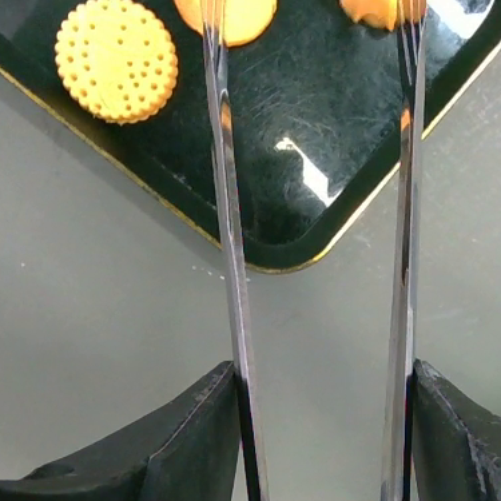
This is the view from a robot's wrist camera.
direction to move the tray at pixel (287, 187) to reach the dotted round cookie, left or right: left
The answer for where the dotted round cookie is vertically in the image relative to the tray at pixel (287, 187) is up.
